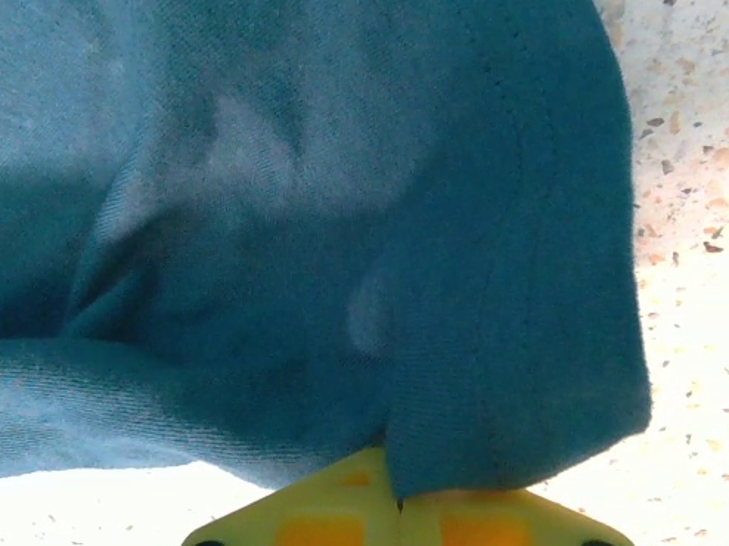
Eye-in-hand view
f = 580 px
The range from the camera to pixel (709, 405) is 11.1 cm.
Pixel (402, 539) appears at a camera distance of 6.4 cm.
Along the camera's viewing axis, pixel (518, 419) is 8.1 cm out.
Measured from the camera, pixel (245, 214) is 11.3 cm away.
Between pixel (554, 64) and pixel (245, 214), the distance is 6.2 cm.
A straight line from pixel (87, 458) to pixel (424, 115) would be 11.4 cm long.
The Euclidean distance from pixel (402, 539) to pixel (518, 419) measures 2.6 cm.
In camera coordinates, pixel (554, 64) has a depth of 9.0 cm.
